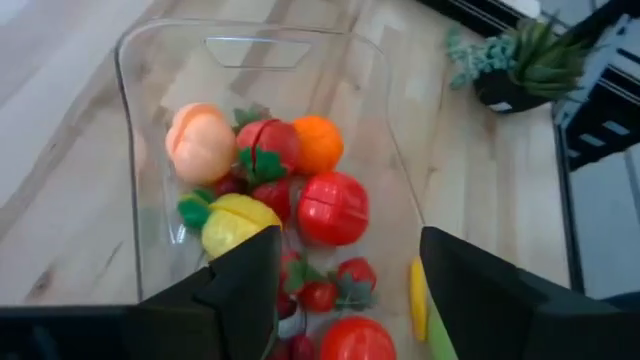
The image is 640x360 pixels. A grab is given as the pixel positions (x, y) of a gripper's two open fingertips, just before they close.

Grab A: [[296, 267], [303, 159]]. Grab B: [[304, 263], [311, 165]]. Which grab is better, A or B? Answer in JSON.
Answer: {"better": "B", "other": "blocked"}

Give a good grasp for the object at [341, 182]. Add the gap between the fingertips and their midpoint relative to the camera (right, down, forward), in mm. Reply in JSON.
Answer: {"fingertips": [[328, 270], [329, 164]], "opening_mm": 88, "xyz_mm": [5, 24, 257]}

